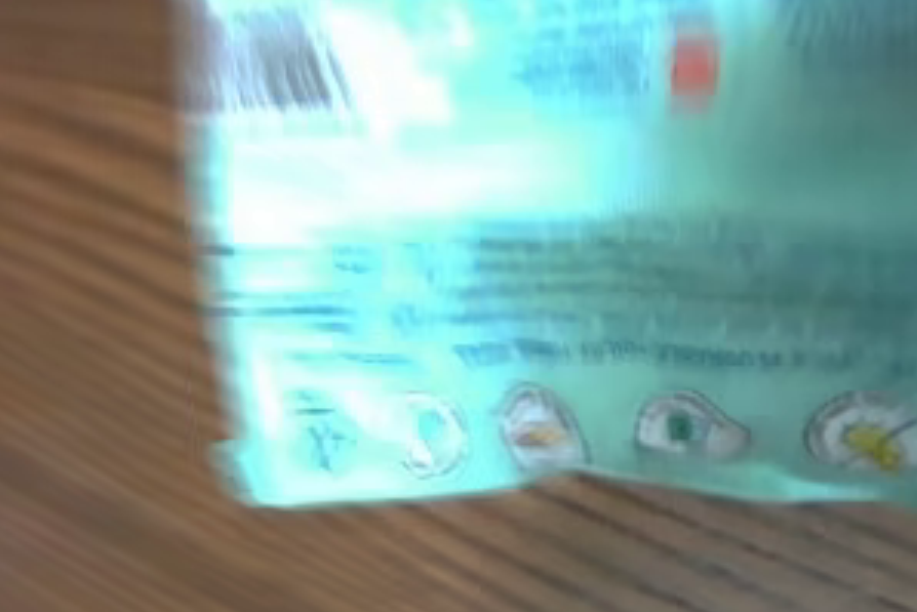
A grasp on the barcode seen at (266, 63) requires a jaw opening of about 0.5 inches.
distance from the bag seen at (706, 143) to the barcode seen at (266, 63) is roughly 2.2 inches
